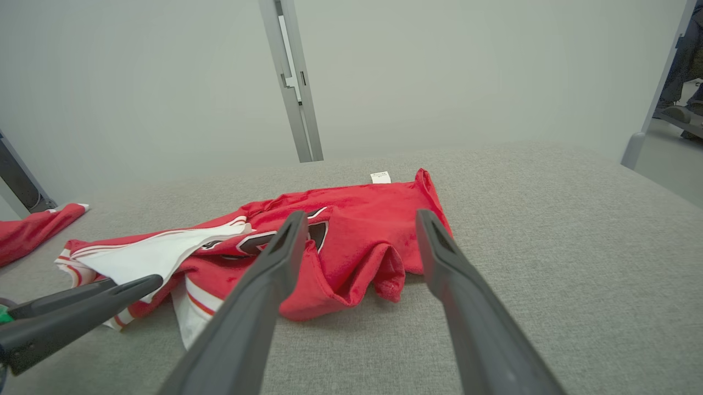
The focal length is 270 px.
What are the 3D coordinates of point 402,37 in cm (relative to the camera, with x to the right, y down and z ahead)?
(13.0, -40.2, 67.1)

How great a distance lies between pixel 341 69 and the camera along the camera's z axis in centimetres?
71.6

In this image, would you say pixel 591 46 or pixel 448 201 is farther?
pixel 591 46

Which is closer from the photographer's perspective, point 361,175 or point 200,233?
point 200,233

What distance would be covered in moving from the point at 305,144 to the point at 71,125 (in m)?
0.752

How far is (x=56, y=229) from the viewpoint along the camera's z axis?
409mm

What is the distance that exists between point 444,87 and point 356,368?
2.370 ft

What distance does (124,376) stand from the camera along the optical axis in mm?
208

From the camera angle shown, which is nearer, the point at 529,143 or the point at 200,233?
the point at 200,233

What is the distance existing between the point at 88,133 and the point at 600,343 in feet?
4.076

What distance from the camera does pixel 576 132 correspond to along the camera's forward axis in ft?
2.527

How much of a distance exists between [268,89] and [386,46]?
1.102ft

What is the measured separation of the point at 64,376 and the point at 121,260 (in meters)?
0.110

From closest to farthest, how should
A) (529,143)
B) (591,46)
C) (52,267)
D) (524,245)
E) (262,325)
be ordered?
(262,325)
(524,245)
(52,267)
(529,143)
(591,46)

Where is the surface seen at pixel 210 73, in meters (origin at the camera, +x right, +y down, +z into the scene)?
(-0.384, -0.341, 0.730)

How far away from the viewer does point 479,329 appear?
0.062m

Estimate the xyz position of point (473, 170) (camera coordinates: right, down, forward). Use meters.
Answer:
(0.183, -0.040, 0.403)

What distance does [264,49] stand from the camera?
0.696m

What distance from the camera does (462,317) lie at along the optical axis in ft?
0.219

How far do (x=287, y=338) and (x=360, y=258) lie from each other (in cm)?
8.8

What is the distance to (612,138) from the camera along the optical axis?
77.4 cm

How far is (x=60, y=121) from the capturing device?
0.809 meters

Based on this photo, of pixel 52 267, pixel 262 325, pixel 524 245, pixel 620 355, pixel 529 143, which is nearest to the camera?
pixel 262 325
